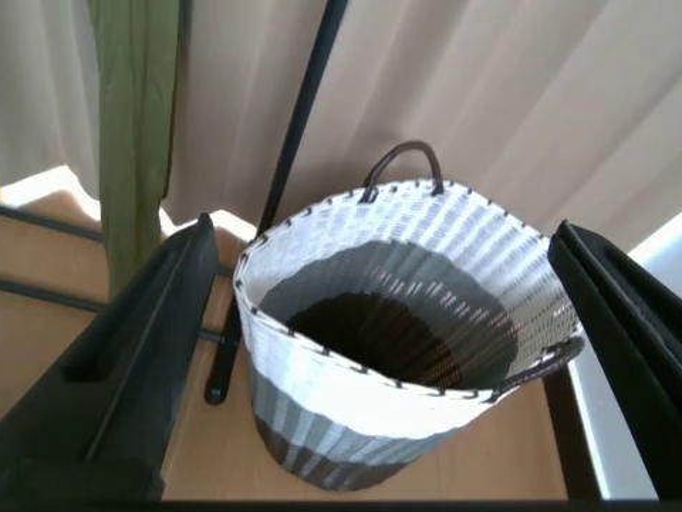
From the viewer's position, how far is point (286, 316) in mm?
815

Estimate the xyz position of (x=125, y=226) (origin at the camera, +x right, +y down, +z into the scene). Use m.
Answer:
(-0.252, -0.034, 0.554)

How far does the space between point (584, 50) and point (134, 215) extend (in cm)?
69.0

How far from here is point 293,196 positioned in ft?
3.320

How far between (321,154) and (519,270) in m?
0.431

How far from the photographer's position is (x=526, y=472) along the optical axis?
1.040m

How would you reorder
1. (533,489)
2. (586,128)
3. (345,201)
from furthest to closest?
1. (533,489)
2. (586,128)
3. (345,201)

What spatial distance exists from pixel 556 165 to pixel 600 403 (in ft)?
1.822

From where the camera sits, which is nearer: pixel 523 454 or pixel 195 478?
pixel 195 478

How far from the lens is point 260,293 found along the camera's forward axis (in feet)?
2.064

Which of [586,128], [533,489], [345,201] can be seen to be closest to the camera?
[345,201]

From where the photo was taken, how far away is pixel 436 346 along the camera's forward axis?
96.4cm

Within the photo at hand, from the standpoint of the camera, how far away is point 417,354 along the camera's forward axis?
3.223 ft

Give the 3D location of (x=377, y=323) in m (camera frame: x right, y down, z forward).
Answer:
(0.079, 0.142, 0.975)

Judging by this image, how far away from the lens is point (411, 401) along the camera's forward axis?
1.608ft

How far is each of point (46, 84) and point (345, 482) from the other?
0.883 metres

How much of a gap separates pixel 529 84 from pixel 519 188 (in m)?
0.231

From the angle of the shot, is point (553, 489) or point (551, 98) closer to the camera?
point (551, 98)

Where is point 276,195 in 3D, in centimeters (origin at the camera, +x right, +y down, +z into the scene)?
(-10.0, -9.5, 74.3)

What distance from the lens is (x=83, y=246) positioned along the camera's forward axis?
3.227 ft

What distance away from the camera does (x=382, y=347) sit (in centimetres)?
99.2

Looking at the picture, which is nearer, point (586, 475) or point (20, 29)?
point (20, 29)

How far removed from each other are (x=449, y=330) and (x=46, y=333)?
75.8 cm
